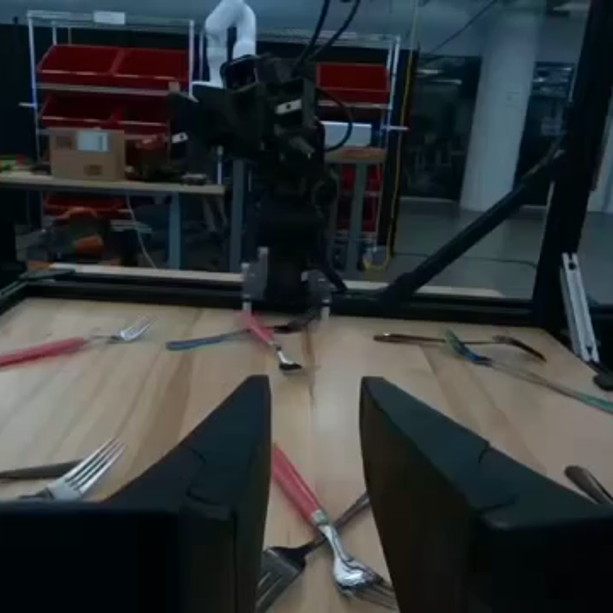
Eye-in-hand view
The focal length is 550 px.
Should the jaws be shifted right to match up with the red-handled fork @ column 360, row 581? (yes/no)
Yes.
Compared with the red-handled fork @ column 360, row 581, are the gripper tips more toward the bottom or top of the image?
Top.
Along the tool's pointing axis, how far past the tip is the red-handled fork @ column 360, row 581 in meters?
0.147 meters.
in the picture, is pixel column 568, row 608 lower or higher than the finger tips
Lower.
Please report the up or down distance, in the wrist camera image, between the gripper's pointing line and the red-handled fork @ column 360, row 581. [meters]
0.198 meters down.
